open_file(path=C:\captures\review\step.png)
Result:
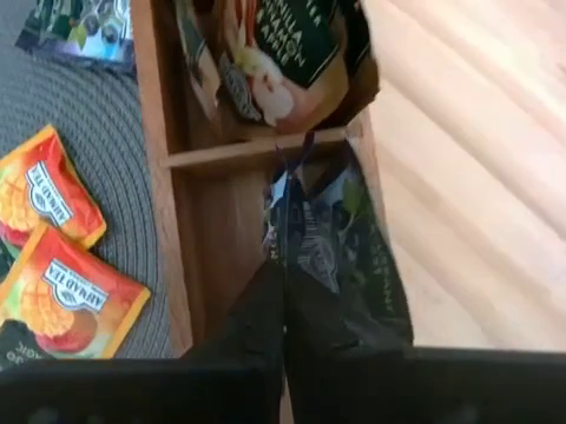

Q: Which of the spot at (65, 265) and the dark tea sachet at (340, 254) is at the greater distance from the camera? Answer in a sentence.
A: I think the spot at (65, 265).
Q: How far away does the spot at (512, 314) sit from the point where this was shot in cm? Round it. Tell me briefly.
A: Roughly 17 centimetres.
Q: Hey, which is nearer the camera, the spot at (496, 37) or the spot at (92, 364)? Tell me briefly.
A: The spot at (92, 364), by the look of it.
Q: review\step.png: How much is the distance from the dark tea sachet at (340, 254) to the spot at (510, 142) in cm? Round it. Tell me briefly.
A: Estimated: 11 centimetres.
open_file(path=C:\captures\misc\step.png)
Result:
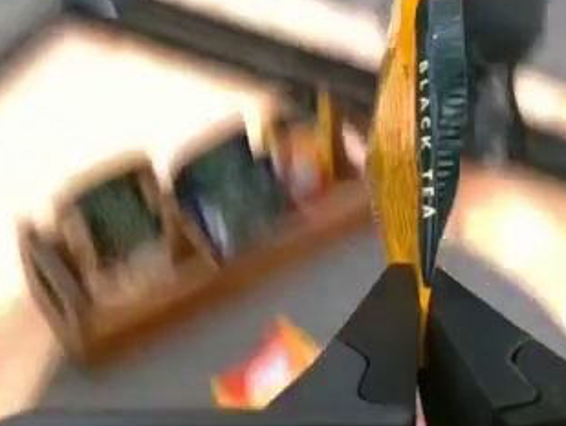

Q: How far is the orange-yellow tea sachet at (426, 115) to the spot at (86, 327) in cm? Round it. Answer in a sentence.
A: The distance is about 26 centimetres.
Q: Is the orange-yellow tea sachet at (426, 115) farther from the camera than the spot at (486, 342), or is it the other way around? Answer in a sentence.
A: The orange-yellow tea sachet at (426, 115) is deeper.
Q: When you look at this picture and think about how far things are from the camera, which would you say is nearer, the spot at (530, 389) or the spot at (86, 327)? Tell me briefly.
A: Going with the spot at (530, 389).
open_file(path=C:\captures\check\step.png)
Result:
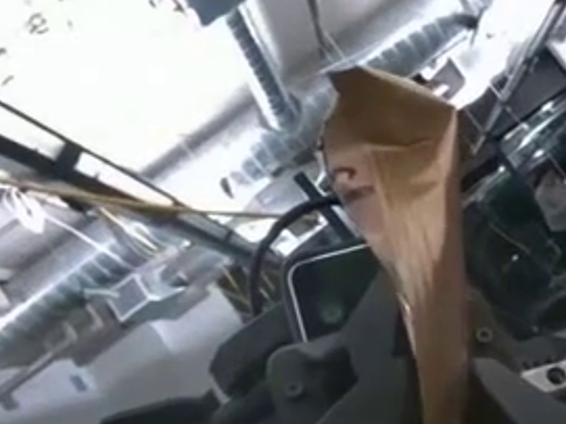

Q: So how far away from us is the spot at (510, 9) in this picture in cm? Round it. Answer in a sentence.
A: It's roughly 493 centimetres from the lens.
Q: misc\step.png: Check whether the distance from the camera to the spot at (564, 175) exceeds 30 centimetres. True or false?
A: True.
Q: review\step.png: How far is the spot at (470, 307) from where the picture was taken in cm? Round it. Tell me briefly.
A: Close to 17 centimetres.
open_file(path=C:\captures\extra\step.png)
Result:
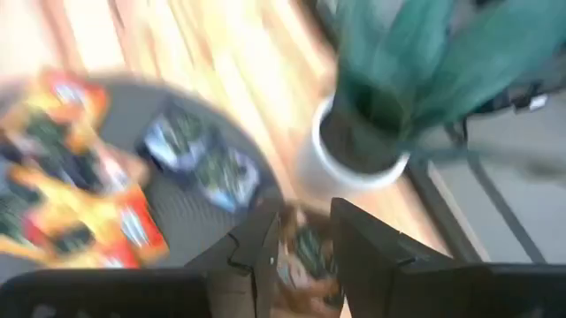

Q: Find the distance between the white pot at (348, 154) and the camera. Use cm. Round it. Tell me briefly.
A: Roughly 25 centimetres from the viewpoint.
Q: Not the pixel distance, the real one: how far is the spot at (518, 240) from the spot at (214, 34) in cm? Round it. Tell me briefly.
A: Straight line: 156 centimetres.
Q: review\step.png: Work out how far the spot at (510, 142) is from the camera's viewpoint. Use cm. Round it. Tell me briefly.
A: Looks like 18 centimetres.
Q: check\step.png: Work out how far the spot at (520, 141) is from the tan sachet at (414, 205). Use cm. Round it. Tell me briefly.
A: Just about 545 centimetres.
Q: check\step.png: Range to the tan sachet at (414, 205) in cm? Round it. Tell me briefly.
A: Maybe 10 centimetres.
